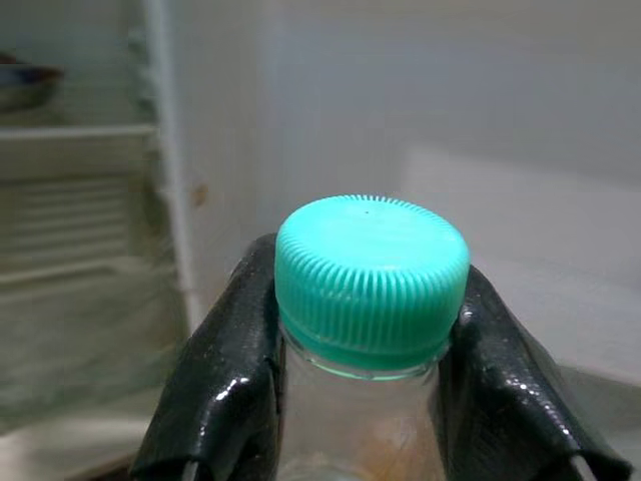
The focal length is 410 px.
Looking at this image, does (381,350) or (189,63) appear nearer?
(381,350)

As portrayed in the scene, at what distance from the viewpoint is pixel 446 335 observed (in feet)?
0.211

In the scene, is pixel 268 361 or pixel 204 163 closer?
pixel 268 361

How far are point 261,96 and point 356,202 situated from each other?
0.602ft

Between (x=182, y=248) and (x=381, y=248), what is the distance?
200 mm

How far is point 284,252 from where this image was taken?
6.4 cm

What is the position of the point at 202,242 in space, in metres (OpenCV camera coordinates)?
(-0.074, 0.003, 0.247)

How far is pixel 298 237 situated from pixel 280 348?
18mm

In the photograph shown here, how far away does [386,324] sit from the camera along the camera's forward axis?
58 mm

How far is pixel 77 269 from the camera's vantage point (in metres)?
0.464

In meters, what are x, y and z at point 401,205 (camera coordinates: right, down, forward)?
(0.014, -0.006, 0.074)

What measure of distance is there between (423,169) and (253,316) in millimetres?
212

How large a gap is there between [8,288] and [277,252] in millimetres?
500

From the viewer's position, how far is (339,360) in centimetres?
6.3

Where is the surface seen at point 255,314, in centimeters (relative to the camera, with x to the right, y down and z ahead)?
(-1.0, 1.2, 6.3)

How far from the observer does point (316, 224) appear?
0.067m

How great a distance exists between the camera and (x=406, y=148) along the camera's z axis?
24.9 centimetres

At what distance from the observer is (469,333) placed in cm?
6.2

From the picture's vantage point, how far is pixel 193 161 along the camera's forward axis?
0.218 metres

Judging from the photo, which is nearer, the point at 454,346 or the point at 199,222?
the point at 454,346
